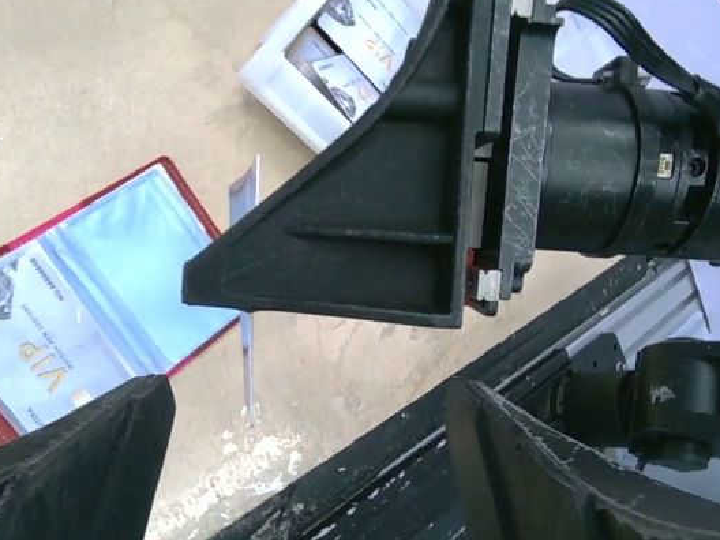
The estimated depth of point (x=468, y=203) from the camera is 6.3 inches.
Point (x=572, y=288) is at a depth of 22.2 inches.
Point (x=326, y=438) appears at a camera distance of 14.7 inches.
Point (x=404, y=348) lies at roughly 16.8 inches from the camera.
Seen from the camera, of point (x=588, y=139) and point (x=57, y=383) the further one is point (x=57, y=383).
The distance between the camera and point (x=648, y=250) comes out to 7.8 inches.
